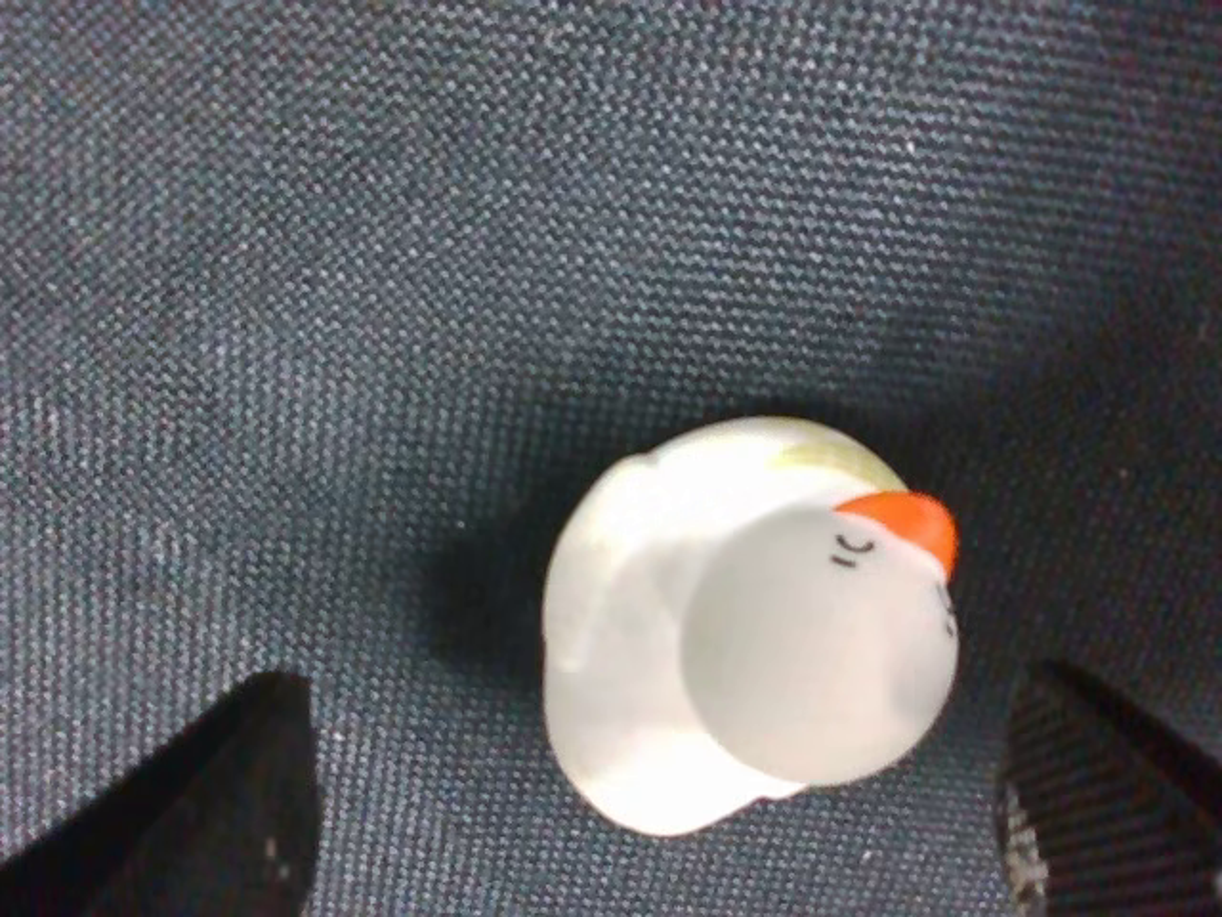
From the lens, the small white duck toy is about 112 mm away.
The breadth of the small white duck toy is about 45 mm.
